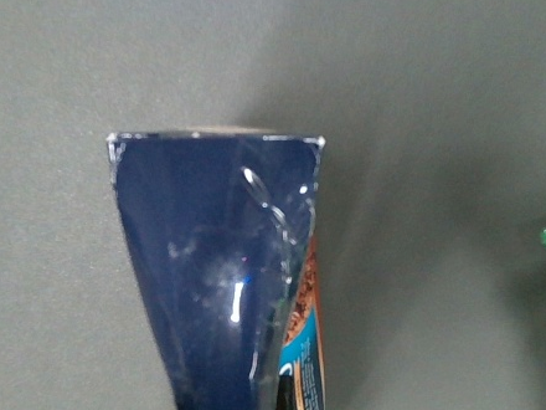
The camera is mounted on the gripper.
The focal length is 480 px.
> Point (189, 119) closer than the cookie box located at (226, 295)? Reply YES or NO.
NO
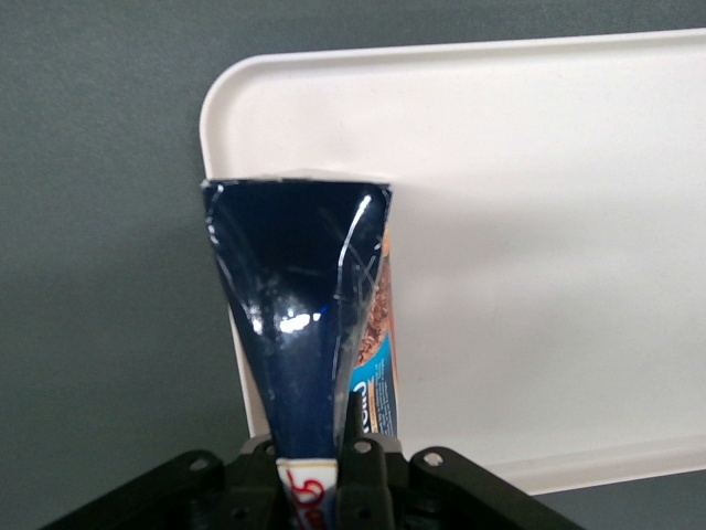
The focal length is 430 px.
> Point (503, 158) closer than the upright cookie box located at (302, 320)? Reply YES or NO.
NO
